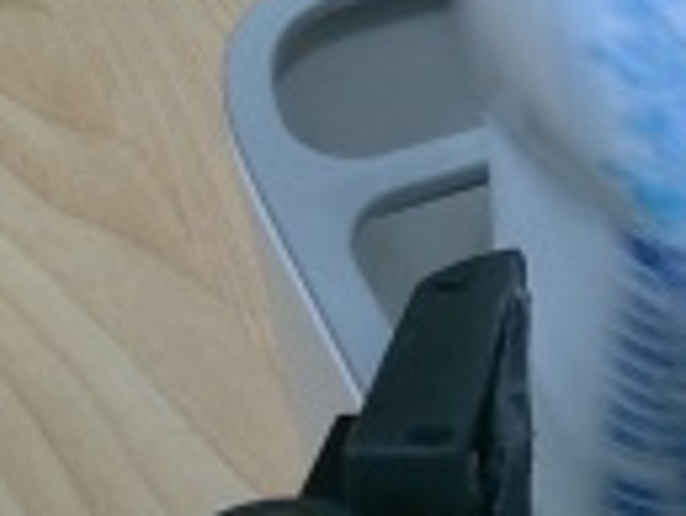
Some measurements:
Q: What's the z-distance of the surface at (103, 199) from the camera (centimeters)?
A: Around 28.5 centimeters.
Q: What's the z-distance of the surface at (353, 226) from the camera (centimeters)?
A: Around 12.9 centimeters.
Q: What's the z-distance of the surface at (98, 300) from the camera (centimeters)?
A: Around 26.7 centimeters.
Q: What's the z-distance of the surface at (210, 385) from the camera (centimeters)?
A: Around 25.2 centimeters.
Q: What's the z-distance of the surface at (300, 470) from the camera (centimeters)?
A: Around 23.7 centimeters.
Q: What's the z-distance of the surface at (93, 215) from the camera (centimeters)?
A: Around 28.2 centimeters.
